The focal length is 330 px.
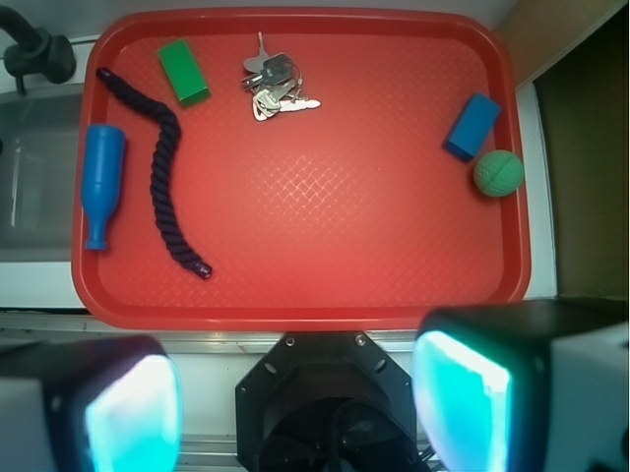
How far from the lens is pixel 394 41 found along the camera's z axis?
1.029 ft

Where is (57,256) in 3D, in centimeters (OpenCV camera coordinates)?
(-22.2, 1.4, 28.5)

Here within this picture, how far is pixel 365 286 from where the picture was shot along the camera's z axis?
292 millimetres

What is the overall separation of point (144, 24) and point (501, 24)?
14.07 inches

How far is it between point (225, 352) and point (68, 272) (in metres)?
0.162

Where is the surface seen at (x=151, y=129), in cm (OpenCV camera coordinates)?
(-13.8, -10.4, 29.7)

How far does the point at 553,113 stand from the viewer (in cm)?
30.2

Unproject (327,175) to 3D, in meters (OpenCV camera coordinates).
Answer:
(0.026, -0.060, 0.299)

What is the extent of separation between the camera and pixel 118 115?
29.8cm

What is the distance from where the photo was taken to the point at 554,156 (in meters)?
0.306

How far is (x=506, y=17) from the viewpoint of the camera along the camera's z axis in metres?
0.298

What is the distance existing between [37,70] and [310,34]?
0.265 metres

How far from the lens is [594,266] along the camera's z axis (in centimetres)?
26.7

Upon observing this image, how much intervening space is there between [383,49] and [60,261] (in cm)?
36.8

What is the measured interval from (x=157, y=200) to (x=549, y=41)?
1.209ft

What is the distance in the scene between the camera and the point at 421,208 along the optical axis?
0.983 feet

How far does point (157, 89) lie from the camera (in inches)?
11.84

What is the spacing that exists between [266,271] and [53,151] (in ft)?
0.768
